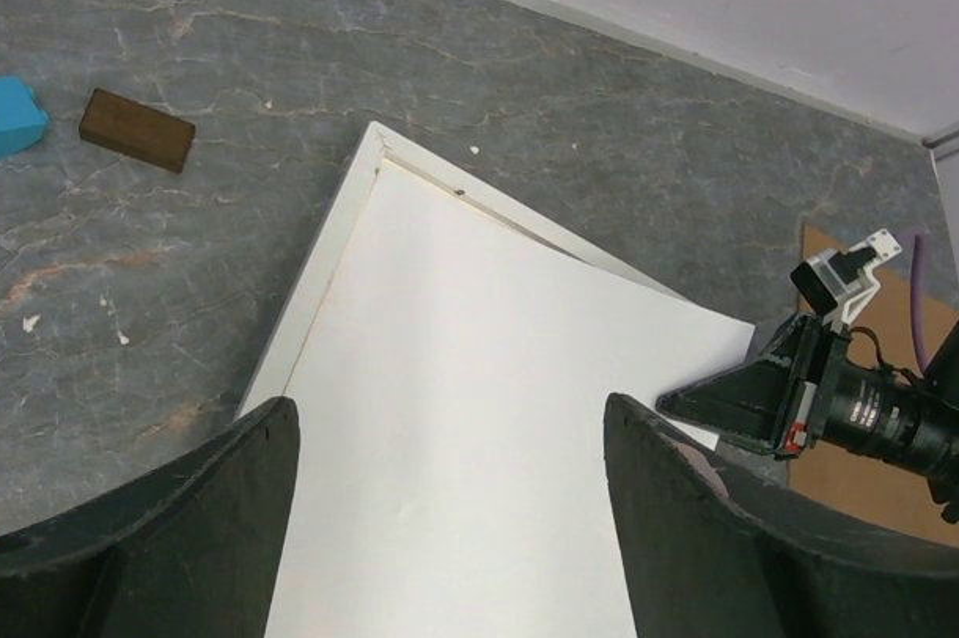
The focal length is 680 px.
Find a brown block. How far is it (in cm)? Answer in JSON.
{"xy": [124, 126], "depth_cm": 40.5}
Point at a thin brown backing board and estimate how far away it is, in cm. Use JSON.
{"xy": [856, 484], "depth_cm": 63.0}
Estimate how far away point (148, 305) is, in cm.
40.2
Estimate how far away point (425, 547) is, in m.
0.44
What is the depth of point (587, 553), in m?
0.49
